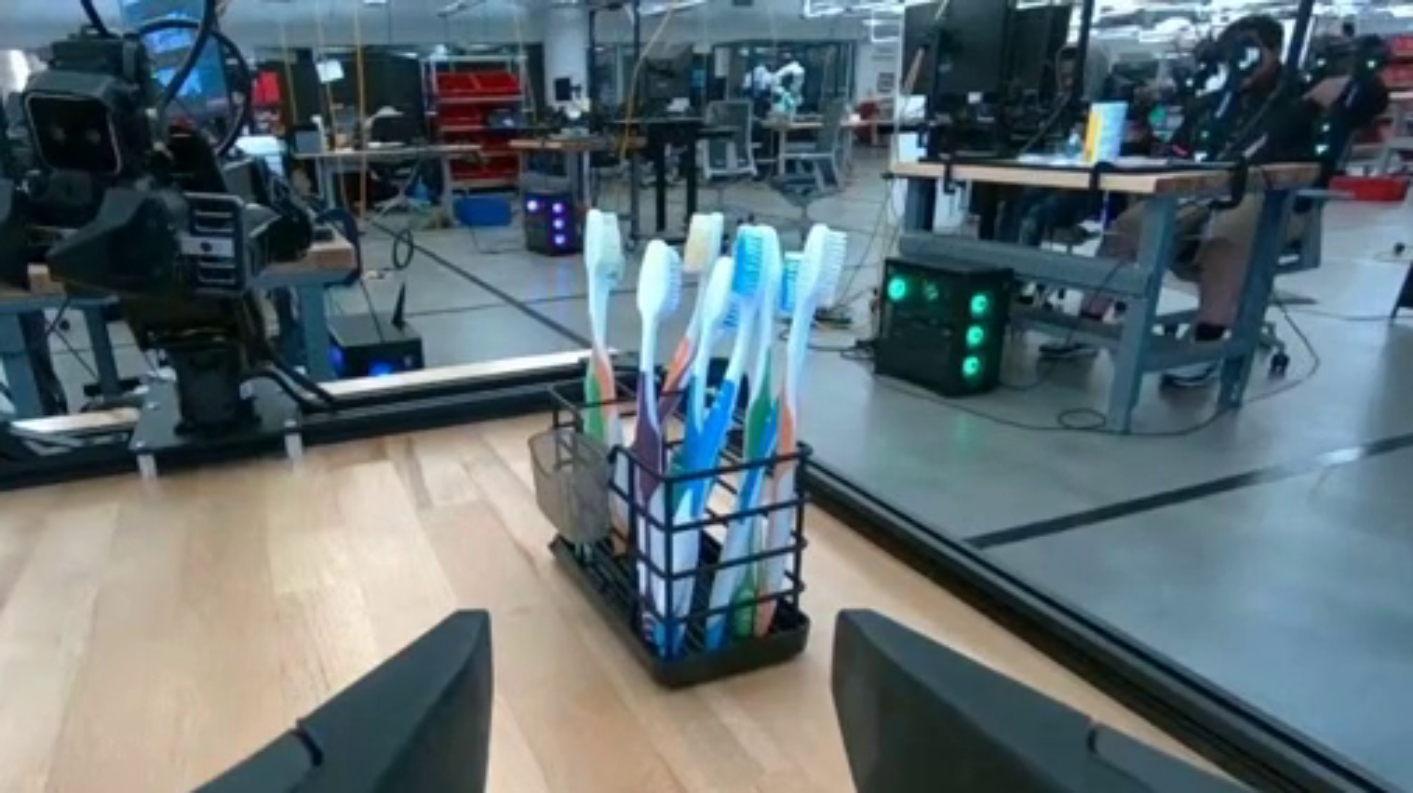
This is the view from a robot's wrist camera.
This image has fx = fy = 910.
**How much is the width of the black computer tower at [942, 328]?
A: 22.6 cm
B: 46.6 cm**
B

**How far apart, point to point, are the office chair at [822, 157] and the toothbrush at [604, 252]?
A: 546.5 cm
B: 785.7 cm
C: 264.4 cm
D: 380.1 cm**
A

